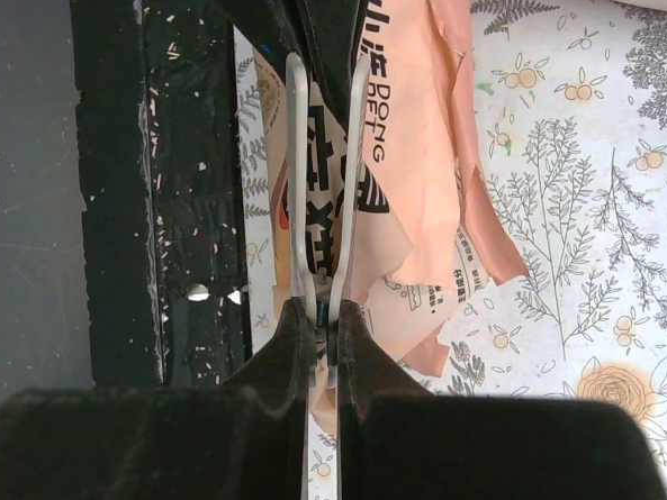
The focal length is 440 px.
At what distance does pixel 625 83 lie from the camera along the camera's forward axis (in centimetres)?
28.1

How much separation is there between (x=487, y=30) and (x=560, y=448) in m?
0.32

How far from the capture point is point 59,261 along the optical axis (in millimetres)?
327

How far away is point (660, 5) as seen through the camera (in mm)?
261

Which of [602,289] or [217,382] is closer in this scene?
[602,289]

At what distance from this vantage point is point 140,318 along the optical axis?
12.52 inches

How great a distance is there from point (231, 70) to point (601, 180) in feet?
0.86

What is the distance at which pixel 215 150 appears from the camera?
31.6 centimetres

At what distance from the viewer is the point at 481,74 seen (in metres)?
0.29

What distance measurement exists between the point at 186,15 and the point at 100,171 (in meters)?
0.13

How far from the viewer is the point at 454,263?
0.20 meters

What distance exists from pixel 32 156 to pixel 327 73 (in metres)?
0.31

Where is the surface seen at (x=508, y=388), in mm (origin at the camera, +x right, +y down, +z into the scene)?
(115, 90, 287)

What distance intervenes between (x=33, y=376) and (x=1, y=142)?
18.2 centimetres

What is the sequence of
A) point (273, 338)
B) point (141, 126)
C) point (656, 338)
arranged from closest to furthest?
point (273, 338) → point (656, 338) → point (141, 126)

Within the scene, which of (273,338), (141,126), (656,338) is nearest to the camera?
(273,338)

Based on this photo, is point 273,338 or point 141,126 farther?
point 141,126

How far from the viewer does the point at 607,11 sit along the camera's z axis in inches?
11.16

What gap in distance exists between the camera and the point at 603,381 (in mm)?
280

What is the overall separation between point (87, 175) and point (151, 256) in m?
0.08

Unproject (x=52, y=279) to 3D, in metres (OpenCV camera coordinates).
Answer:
(-0.211, 0.022, 0.328)

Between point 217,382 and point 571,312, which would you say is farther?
point 217,382

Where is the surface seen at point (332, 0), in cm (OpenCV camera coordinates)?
(0.0, -6.0, 10.5)
